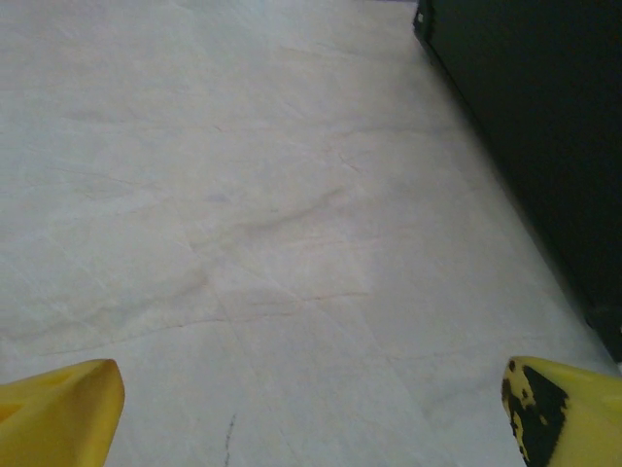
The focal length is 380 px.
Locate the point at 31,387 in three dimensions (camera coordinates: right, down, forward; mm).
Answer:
(-55, 31, 76)

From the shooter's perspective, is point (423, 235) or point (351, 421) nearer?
point (351, 421)

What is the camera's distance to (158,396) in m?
0.163

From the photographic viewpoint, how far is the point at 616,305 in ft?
0.561

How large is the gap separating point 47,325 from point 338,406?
0.140 m

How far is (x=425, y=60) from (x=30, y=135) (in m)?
0.298

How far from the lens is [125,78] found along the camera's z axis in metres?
0.283

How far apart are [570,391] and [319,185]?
7.02 inches

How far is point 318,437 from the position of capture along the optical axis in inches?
6.20

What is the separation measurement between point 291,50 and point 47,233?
0.228 m

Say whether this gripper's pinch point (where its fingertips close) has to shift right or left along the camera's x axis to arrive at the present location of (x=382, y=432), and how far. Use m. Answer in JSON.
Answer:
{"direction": "right", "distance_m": 0.031}

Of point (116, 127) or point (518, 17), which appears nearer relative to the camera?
point (518, 17)

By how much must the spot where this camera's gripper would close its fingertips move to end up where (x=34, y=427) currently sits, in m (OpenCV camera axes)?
(-0.049, -0.001, -0.027)

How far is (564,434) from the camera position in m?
0.073

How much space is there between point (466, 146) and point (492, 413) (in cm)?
17.1

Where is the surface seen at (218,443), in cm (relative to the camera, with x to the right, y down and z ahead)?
(-3.6, 8.5, 15.4)

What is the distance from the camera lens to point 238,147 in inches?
9.78

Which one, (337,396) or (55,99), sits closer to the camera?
(337,396)

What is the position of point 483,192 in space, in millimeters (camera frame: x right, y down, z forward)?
(111, -27, 238)

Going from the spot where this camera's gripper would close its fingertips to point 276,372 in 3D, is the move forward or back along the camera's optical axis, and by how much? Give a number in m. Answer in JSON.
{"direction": "forward", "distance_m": 0.079}

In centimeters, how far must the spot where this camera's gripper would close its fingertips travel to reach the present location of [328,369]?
8.5

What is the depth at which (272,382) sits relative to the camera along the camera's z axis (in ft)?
0.553

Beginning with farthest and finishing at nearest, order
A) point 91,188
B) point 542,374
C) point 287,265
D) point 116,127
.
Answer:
point 116,127, point 91,188, point 287,265, point 542,374

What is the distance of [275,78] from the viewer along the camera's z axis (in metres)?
0.293

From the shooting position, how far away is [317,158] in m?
0.247

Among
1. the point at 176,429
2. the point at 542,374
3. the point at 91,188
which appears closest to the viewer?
the point at 542,374

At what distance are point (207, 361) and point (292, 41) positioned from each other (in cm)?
27.0
